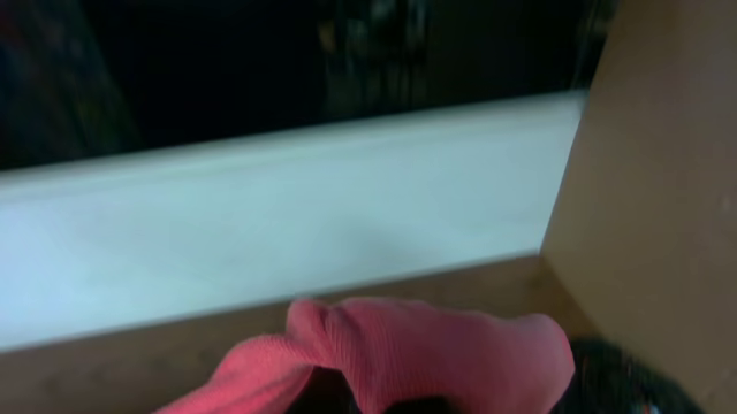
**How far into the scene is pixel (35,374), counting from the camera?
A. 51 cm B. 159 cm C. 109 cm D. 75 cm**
D

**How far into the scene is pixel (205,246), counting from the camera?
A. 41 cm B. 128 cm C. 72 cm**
C

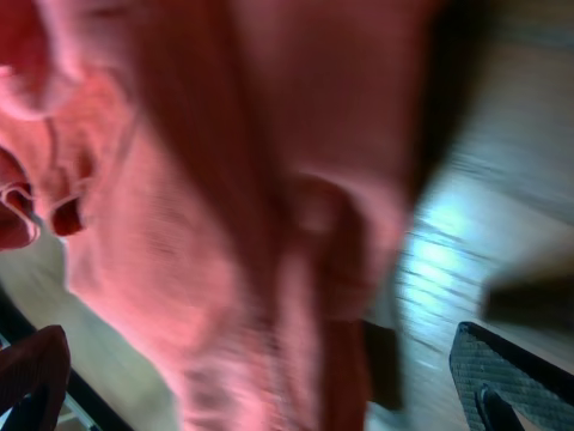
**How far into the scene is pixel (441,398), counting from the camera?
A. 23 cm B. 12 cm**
B

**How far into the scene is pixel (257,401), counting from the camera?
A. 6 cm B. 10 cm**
B

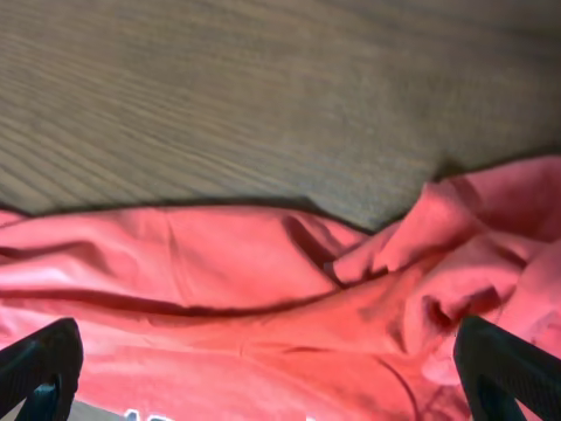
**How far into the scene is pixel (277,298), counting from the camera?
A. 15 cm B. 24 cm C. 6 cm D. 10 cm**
B

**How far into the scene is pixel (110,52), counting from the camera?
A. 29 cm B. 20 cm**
A

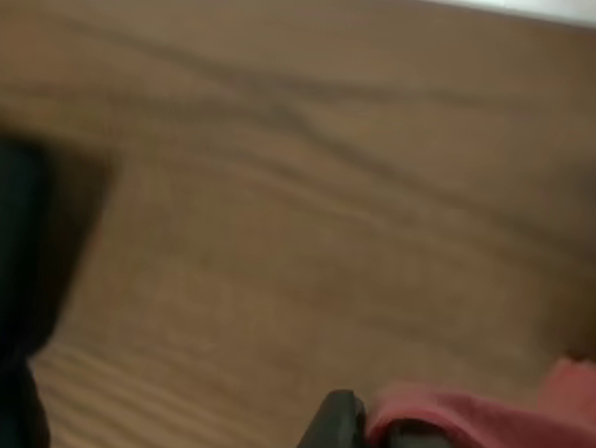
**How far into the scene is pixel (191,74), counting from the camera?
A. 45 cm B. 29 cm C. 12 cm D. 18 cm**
A

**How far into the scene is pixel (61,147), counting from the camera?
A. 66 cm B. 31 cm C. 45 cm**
C

